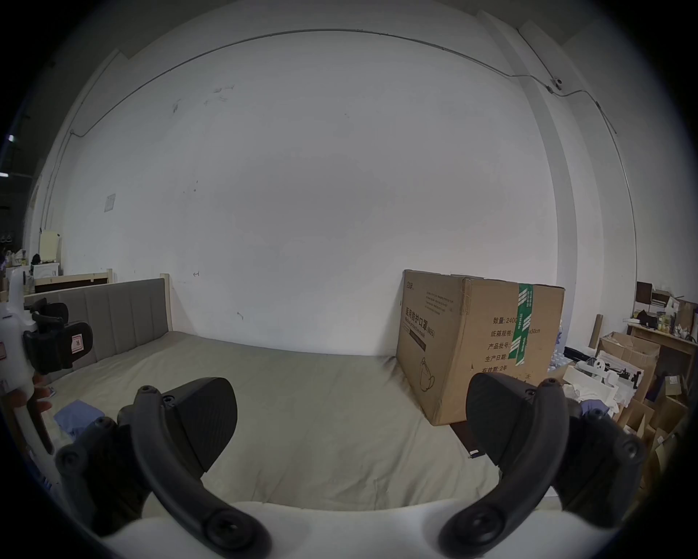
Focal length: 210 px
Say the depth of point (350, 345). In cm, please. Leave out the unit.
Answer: 113.7
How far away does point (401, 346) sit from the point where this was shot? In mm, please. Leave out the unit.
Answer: 1067
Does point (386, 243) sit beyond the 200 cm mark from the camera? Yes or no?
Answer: No
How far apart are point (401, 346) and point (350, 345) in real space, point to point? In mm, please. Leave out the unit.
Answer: 284
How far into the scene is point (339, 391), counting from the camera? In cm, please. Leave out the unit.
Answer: 74.6
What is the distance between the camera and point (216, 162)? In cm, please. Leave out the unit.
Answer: 101.8
